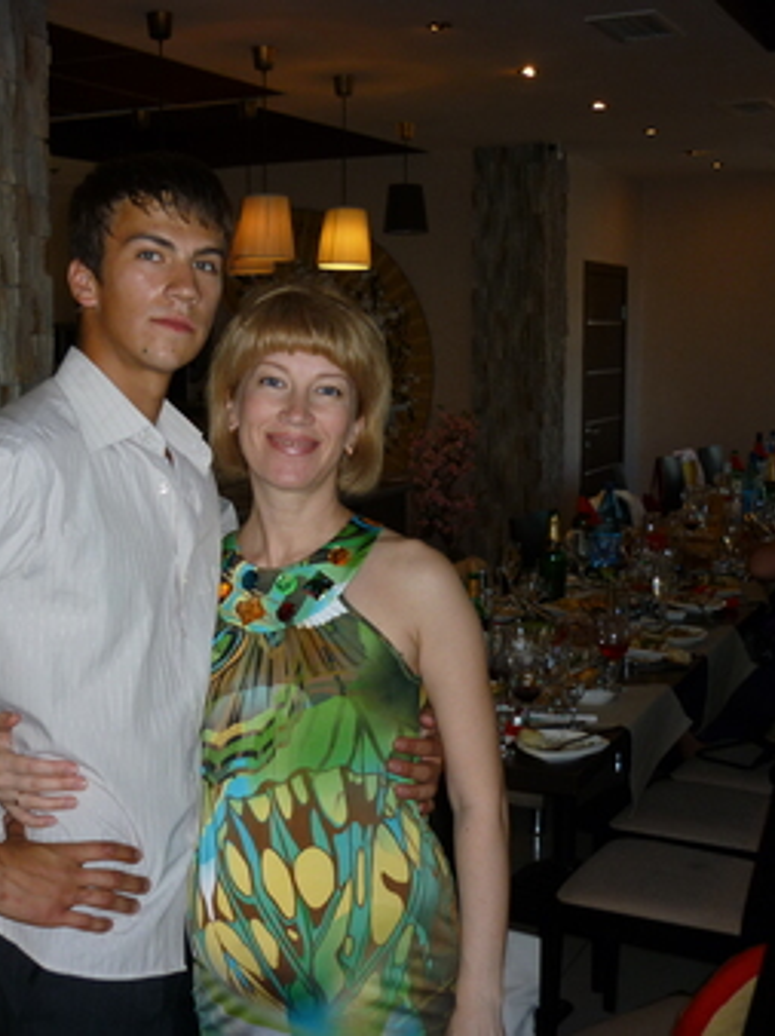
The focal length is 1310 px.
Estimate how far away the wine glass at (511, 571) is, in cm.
448.0
